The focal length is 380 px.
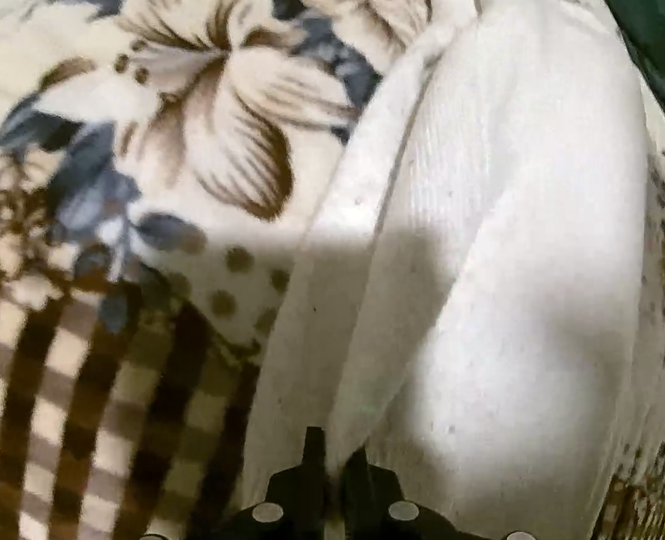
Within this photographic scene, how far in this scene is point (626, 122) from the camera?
0.214m

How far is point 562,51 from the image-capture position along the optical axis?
7.97 inches

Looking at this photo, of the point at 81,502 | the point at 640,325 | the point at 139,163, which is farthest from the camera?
the point at 640,325

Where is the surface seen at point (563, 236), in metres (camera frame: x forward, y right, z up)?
(0.199, 0.137, 0.025)

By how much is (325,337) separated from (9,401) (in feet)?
0.470

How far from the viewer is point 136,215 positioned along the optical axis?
15.1 centimetres

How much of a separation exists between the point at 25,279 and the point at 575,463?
1.069 feet

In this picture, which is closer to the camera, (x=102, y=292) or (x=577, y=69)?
(x=102, y=292)

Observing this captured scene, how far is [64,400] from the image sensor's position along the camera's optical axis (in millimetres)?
122

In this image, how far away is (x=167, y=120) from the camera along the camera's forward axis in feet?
0.530

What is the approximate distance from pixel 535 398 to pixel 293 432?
14.2 centimetres

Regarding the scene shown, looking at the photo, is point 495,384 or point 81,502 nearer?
point 81,502

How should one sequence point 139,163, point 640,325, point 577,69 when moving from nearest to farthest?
point 139,163, point 577,69, point 640,325

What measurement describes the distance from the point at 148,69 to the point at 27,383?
6.27 inches

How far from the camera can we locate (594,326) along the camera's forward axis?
0.675 ft

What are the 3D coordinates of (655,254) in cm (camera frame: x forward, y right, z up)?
(28.0, 31.9, 3.2)

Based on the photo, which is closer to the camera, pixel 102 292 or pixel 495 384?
pixel 102 292

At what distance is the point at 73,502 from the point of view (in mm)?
113

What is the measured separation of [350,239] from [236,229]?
0.050 metres

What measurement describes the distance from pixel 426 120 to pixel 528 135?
0.243 ft

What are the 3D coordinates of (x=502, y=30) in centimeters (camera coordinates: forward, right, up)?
(18.0, 9.9, 14.9)

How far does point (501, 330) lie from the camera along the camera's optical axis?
184 millimetres

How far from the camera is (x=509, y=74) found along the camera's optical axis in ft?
0.587
